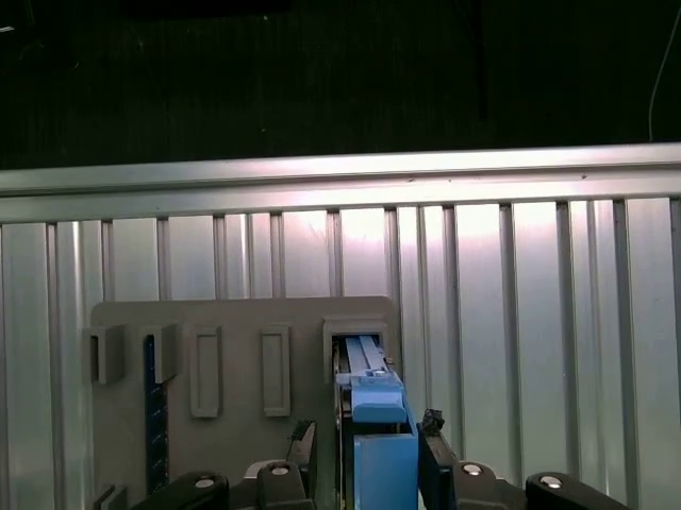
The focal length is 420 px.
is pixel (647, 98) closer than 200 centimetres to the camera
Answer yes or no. yes
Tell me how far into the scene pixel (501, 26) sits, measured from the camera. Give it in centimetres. 109.9 centimetres
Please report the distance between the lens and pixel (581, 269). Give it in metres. 0.289 metres
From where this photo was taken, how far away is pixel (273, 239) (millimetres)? 291 millimetres
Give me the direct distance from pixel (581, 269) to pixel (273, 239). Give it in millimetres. 214 millimetres
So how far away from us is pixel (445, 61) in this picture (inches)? 43.1 inches
